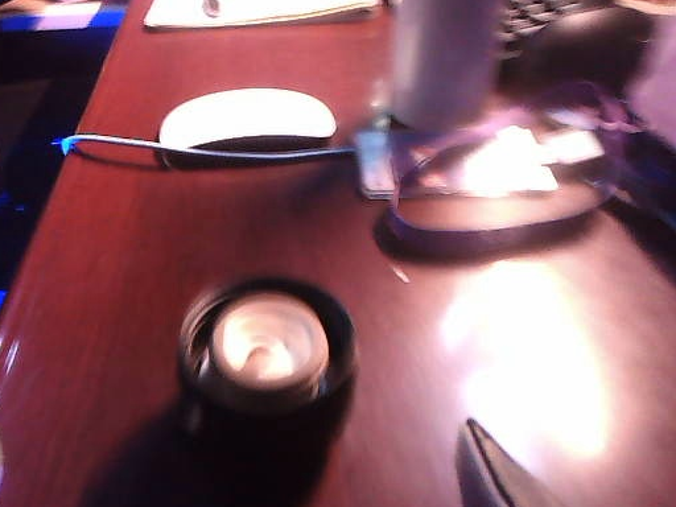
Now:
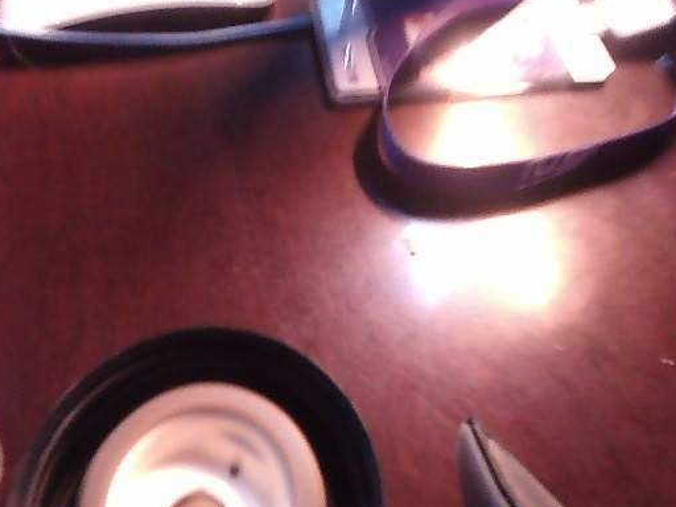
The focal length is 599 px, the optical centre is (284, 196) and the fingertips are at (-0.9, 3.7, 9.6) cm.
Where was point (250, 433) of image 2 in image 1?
[293, 322]
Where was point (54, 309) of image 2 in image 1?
[187, 294]
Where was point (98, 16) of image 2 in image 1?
[219, 142]
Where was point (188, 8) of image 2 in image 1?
[274, 139]
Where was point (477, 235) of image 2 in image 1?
[449, 275]
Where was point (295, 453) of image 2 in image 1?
[314, 330]
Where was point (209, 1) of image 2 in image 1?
[288, 135]
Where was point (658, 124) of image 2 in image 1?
[576, 215]
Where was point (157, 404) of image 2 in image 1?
[249, 306]
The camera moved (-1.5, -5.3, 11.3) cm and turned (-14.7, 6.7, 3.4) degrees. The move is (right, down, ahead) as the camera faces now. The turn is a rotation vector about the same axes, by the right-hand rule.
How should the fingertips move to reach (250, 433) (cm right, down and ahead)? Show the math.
In image 1: (293, 322)
Lens distortion: small
Without the rotation = (293, 322) rotated by (14.7, -6.7, -3.4) degrees = (226, 168)
Disparity in y = 168 - 433 = -265 px
Pixels from centre = 168 - 196 = -28 px
Depth = (focal length * move down - pixels from centre * move ahead) / disparity = (599 * (-5.3) - (-28) * 11.3) / (-265) = (-3174.7 - (-316.4)) / (-265) = -2858.3 / (-265) = 10.8 cm
Right of the camera = (x - centre x) * depth / focal length = (250 - 284) * 10.8 / 599 = -0.6 cm
Down from the camera = (y - centre y) * depth / focal length = (433 - 196) * 10.8 / 599 = 4.3 cm
Offset = (right, down, depth) - fingertips = (-0.6, 4.3, 10.8) - (-0.9, 3.7, 9.6) = (0.3, 0.6, 1.2) cm
Between the fingers? maybe
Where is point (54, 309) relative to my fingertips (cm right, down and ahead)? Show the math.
In image 1: (187, 294)
Lens distortion: small
Without the rotation = (187, 294) rotated by (14.7, -6.7, -3.4) degrees = (116, 148)
Disparity in y = 148 - 309 = -161 px
Pixels from centre = 148 - 196 = -48 px
Depth = (focal length * move down - pixels from centre * move ahead) / disparity = (599 * (-5.3) - (-48) * 11.3) / (-161) = (-3174.7 - (-542.4)) / (-161) = -2632.3 / (-161) = 16.3 cm
Right of the camera = (x - centre x) * depth / focal length = (54 - 284) * 16.3 / 599 = -6.3 cm
Down from the camera = (y - centre y) * depth / focal length = (309 - 196) * 16.3 / 599 = 3.1 cm
Offset = (right, down, depth) - fingertips = (-6.3, 3.1, 16.3) - (-0.9, 3.7, 9.6) = (-5.4, -0.6, 6.7) cm
Between the fingers? no
